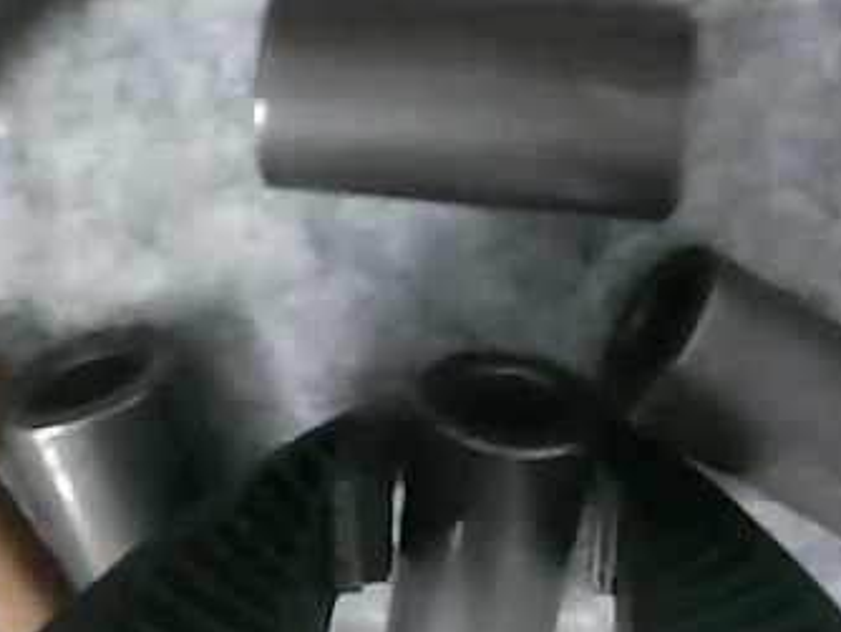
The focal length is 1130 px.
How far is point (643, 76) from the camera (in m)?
0.09
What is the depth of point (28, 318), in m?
0.12
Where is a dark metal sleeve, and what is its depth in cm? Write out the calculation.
Location: (431, 94)
Edge pixels: (257, 78), (684, 114)
Apparent span = sqrt((684 - 257)**2 + (114 - 78)**2) = 429 px
Physical span ~ 3.3 cm
Distance from the camera = focal length * physical span / apparent span = 1130 * 3.3 / 429 = 8.7 cm
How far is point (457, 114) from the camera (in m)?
0.09
